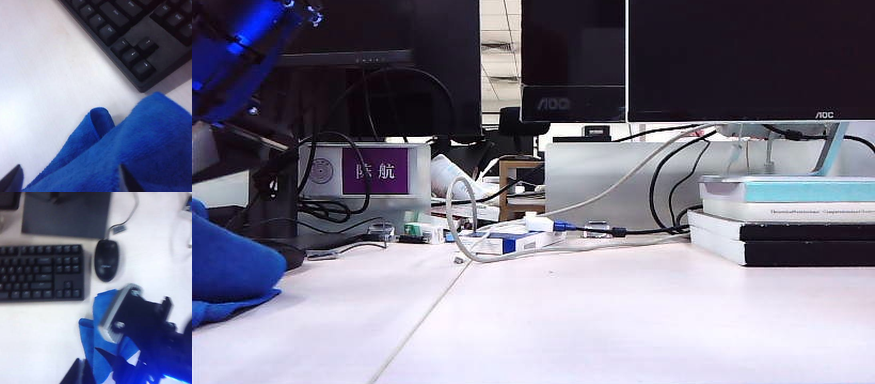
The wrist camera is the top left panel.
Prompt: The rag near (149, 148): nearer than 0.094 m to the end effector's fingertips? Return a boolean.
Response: True

